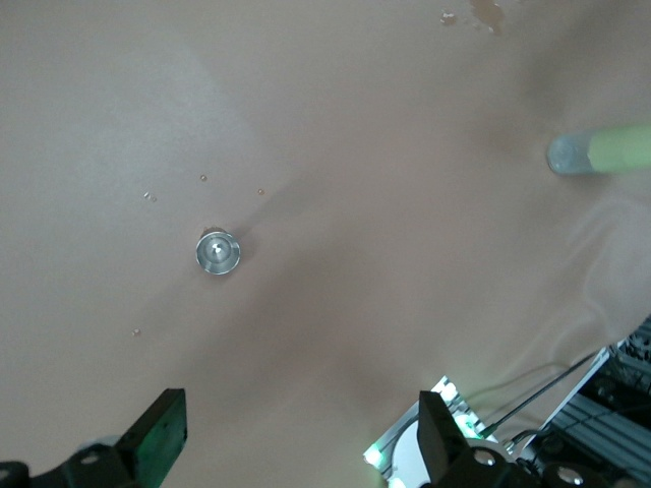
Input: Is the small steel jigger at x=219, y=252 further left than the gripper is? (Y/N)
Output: Y
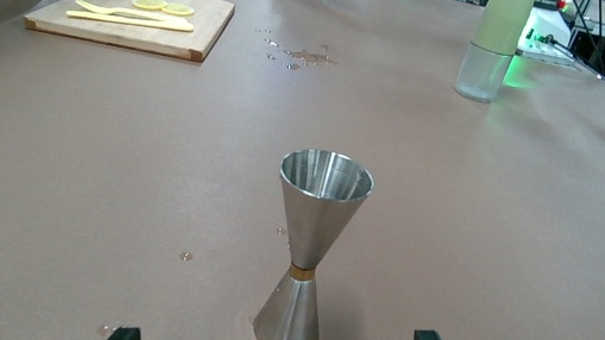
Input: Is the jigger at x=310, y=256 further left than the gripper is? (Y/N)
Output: N
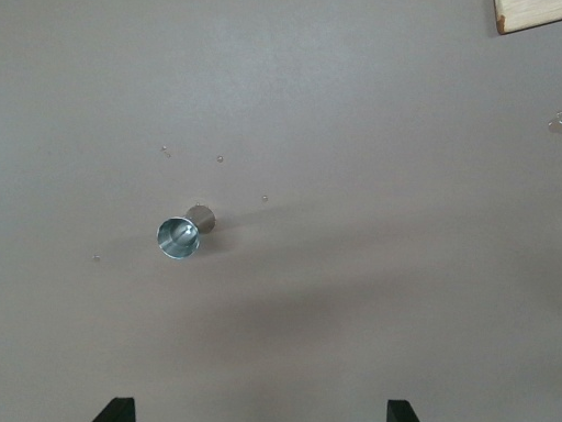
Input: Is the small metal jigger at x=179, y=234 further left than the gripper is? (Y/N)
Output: Y
